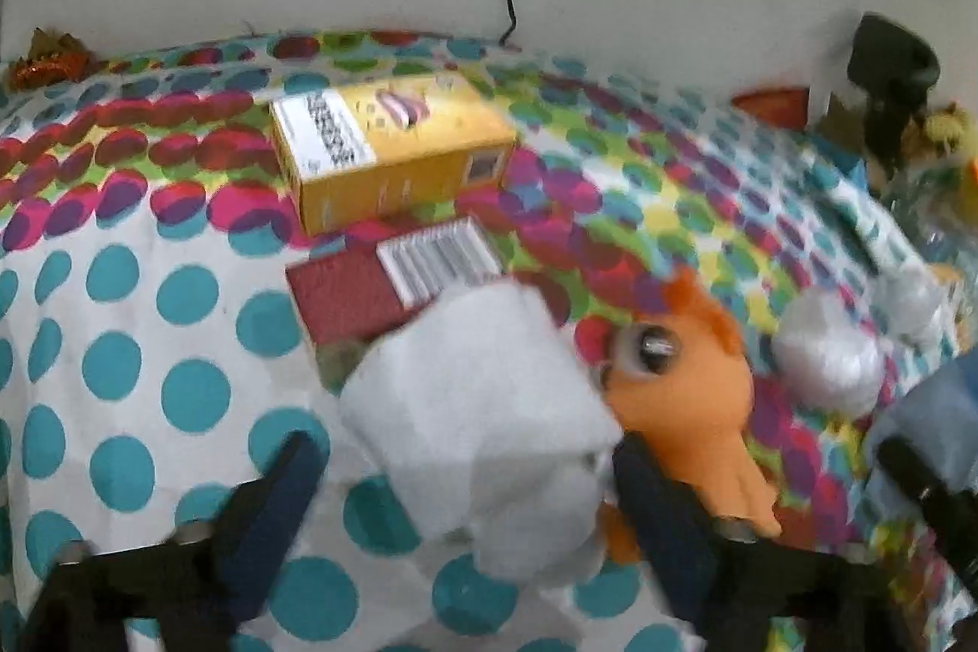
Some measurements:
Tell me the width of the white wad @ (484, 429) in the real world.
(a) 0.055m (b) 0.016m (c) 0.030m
(a)

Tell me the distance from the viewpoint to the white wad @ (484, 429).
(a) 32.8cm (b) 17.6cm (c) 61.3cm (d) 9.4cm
(d)

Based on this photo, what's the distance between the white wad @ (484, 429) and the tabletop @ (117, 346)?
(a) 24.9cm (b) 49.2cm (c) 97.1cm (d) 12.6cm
(d)

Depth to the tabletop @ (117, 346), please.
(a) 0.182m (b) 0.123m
(b)

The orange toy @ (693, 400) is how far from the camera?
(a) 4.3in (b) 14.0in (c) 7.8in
(a)

